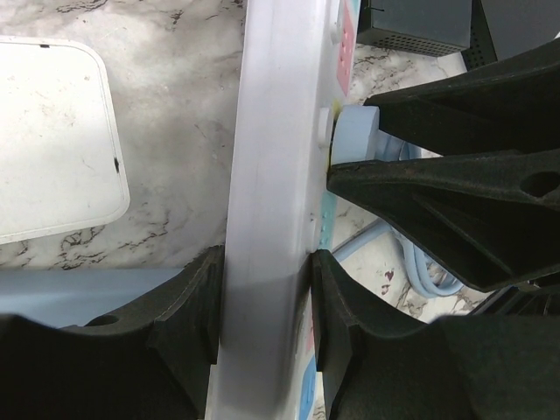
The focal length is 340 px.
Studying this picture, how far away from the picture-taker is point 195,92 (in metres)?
0.170

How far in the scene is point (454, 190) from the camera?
0.115 m

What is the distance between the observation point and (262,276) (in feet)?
0.405

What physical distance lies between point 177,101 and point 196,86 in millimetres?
13

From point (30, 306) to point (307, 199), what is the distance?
4.49 inches

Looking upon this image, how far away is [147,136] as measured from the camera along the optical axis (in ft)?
0.529

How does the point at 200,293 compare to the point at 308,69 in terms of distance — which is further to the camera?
the point at 308,69

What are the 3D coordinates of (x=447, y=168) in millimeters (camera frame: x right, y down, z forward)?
(57, -16, 117)

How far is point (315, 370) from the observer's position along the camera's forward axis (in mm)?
168

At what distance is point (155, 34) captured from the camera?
157 mm

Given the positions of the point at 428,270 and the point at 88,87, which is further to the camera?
the point at 428,270

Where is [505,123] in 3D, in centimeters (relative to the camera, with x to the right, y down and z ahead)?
(9.1, -3.7, 13.9)

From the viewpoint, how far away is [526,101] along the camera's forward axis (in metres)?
0.126

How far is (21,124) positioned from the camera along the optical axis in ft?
0.389

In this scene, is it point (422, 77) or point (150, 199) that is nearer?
point (150, 199)

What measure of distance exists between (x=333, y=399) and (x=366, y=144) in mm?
102

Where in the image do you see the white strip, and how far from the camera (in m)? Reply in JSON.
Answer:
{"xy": [271, 157], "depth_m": 0.121}

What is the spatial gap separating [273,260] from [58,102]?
9.7 centimetres
